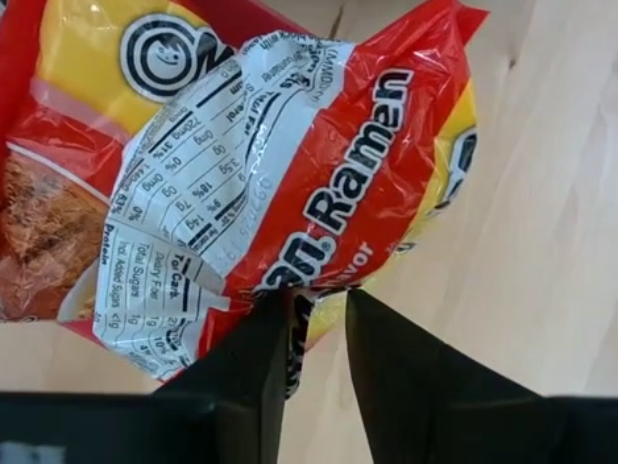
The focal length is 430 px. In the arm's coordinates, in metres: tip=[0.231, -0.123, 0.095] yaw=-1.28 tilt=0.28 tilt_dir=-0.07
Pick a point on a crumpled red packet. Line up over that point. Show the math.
Crumpled red packet: pixel (285, 187)
Going straight down, the gripper lands at: (315, 305)
Gap right in the image ≈ -0.010 m
Gap up in the image ≈ 0.030 m
Image right, in the arm's axes = (cos(yaw), sin(yaw)) = (cos(-1.28), sin(-1.28)) = (0.287, -0.958)
Image up, in the arm's axes = (-sin(yaw), cos(yaw)) = (0.958, 0.287)
Move = gap right × image right + gap up × image up = -0.010 × (0.287, -0.958) + 0.030 × (0.958, 0.287) = (0.026, 0.018) m
Target = tip + move = (0.231, -0.123) + (0.026, 0.018) = (0.257, -0.105) m
Distance to move = √(0.026² + 0.018²) = 0.032 m
Lined up to begin with (within 0.02 m)? 0.032 ≥ 0.02, so no
